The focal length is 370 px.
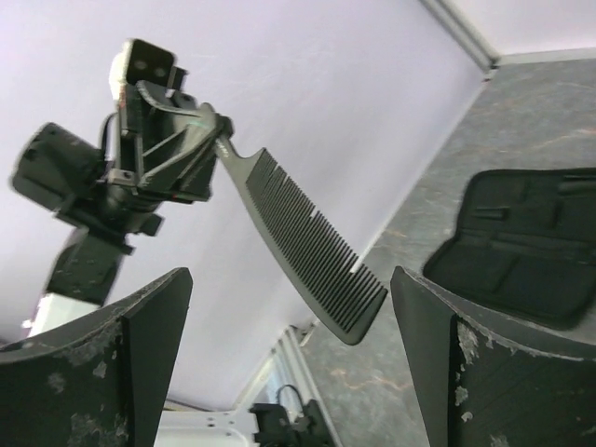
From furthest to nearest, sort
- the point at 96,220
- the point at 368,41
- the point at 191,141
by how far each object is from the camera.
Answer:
the point at 368,41 > the point at 96,220 > the point at 191,141

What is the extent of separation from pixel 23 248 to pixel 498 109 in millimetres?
888

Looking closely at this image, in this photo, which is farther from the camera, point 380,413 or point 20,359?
point 380,413

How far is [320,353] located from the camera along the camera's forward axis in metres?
0.731

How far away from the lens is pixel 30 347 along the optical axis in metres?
0.073

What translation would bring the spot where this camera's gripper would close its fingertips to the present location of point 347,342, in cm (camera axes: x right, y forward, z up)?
(2.1, -1.1, -2.4)

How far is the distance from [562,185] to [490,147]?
178 millimetres

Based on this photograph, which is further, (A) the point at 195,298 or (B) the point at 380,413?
(A) the point at 195,298

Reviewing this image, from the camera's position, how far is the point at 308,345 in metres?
0.775

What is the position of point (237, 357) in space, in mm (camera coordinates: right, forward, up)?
(-142, 870, -318)

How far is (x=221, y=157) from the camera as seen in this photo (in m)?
0.234

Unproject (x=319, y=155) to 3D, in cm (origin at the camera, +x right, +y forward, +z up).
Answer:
(4.8, 74.3, 14.1)

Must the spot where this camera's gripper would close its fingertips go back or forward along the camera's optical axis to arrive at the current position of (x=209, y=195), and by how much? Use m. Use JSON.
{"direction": "forward", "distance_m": 0.155}

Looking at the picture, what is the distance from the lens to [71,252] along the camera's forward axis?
0.351m

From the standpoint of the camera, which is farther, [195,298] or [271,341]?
[271,341]

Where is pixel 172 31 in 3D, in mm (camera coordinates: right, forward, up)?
(-205, 598, 320)

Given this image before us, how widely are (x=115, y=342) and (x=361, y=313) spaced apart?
85 mm

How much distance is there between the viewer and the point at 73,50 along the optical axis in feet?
1.868

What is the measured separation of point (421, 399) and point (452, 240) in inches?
19.99

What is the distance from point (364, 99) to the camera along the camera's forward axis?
0.727 meters

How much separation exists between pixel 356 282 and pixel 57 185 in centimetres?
30.3

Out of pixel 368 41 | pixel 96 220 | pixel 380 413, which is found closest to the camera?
pixel 96 220

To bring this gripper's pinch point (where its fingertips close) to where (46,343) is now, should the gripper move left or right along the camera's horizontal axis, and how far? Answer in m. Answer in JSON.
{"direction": "left", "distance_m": 0.051}

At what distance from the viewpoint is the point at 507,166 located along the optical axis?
57.3cm

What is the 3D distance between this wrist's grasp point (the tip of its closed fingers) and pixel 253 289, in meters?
0.684

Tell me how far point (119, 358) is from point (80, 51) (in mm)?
647

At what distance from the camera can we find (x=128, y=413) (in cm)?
9.3
